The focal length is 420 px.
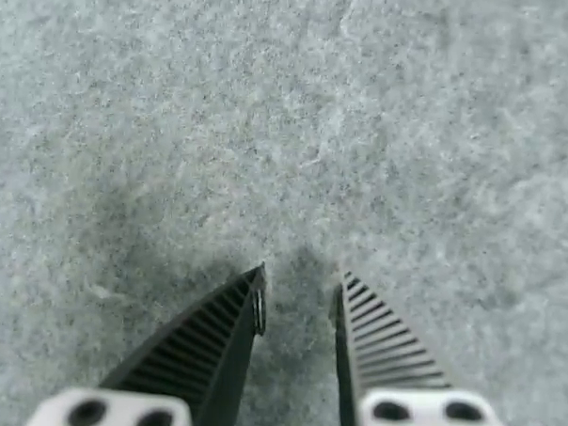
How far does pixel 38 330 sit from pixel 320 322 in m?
0.114

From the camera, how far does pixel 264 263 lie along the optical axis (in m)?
0.141

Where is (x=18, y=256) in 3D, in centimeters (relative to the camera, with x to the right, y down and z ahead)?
(-10.9, 1.8, 17.4)

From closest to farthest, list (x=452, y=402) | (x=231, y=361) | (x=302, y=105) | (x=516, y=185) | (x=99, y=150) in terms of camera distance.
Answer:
(x=452, y=402)
(x=231, y=361)
(x=516, y=185)
(x=302, y=105)
(x=99, y=150)

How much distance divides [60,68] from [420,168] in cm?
15.1

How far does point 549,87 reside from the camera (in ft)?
0.397

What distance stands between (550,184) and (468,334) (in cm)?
4.7

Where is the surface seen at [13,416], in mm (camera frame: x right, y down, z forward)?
(-107, 80, 166)

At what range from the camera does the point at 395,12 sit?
137mm

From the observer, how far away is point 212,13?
0.157 meters

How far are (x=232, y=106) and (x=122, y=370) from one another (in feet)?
0.316

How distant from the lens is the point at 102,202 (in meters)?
0.164

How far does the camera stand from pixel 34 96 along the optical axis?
0.180 m

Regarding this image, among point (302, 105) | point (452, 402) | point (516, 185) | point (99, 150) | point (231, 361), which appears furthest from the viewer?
point (99, 150)

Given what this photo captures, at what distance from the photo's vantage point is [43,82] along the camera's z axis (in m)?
0.179

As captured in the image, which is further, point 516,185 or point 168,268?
point 168,268

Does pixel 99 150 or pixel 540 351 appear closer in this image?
pixel 540 351

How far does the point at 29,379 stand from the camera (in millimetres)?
166

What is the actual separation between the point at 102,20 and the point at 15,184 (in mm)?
77

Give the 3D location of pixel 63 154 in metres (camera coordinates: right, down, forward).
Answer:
(-0.089, -0.024, 0.172)

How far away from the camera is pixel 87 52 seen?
0.174 m

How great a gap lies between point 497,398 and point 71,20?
0.207 m
